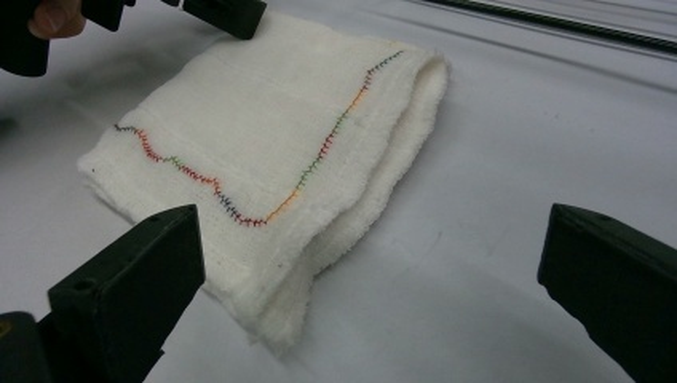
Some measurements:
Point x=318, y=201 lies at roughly 130 mm from the camera.
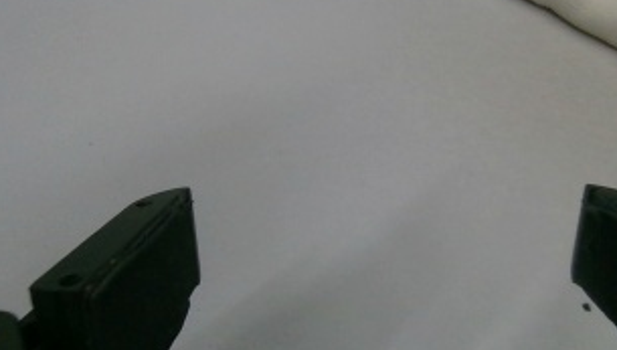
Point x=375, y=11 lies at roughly 225 mm from the camera.
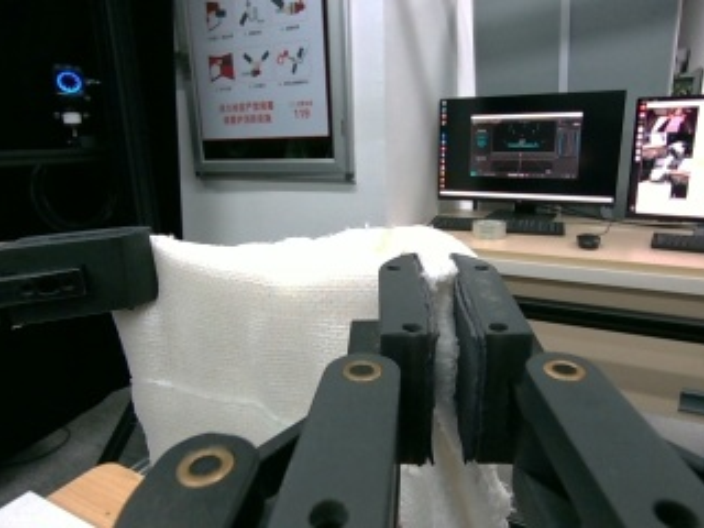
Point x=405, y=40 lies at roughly 1440 mm from the camera.
